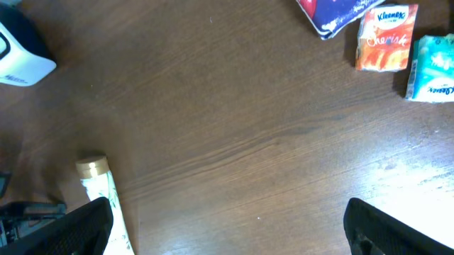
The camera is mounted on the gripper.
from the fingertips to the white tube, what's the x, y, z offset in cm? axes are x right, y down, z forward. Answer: (-21.8, 5.6, 29.5)
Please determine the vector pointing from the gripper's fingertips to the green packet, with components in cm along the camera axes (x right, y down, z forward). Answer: (25.2, -9.2, 18.4)
